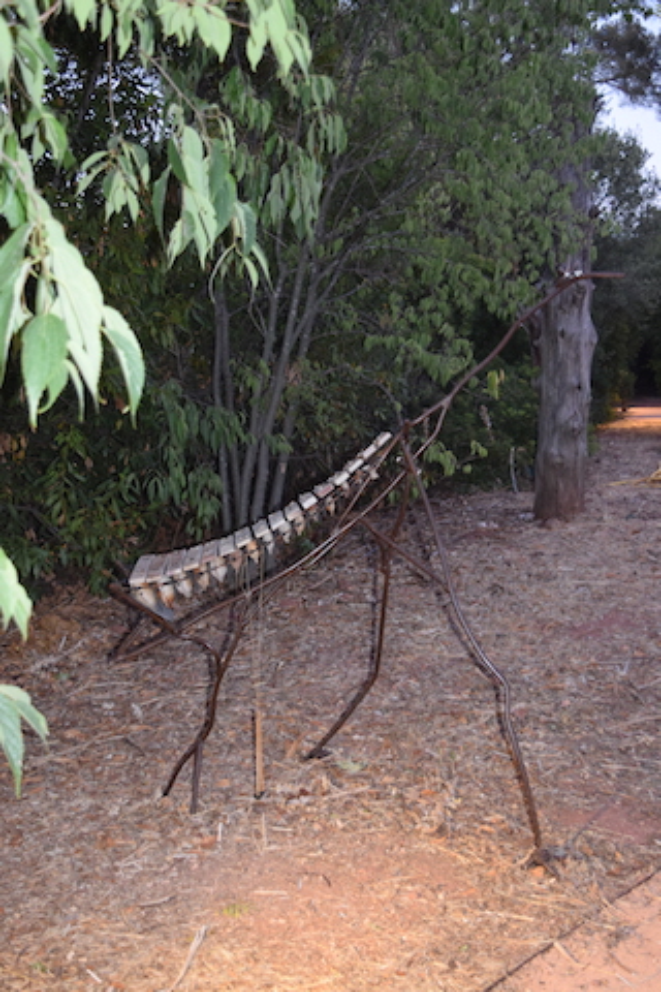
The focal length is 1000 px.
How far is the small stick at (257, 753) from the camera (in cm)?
372.3
